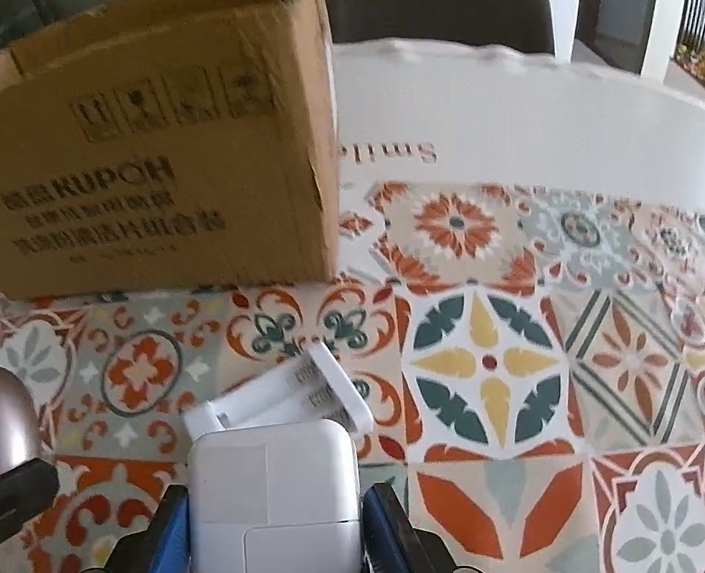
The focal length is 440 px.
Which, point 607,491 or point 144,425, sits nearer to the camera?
point 607,491

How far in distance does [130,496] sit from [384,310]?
6.30 inches

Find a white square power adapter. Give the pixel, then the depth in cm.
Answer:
(273, 506), 9.3 cm

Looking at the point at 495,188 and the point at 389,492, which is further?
the point at 495,188

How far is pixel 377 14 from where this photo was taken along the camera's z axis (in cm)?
60.7

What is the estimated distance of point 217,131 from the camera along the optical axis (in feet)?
0.526

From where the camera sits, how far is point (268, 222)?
0.662ft

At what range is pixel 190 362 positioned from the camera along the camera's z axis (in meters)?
0.216

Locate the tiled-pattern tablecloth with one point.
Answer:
(592, 355)

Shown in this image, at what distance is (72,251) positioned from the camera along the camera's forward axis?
0.694 ft

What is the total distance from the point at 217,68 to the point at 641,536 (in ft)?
0.872

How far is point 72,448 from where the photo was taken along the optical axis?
18.5 cm

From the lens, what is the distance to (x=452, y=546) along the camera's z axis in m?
0.158

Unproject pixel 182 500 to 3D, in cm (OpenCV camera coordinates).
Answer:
(-4.2, 5.2, 9.4)

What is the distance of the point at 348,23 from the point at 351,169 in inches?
17.83

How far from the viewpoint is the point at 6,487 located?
0.091 meters

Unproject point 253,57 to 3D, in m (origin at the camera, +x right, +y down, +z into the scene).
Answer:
(-0.030, -0.082, 0.137)

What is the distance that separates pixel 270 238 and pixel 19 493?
155 mm
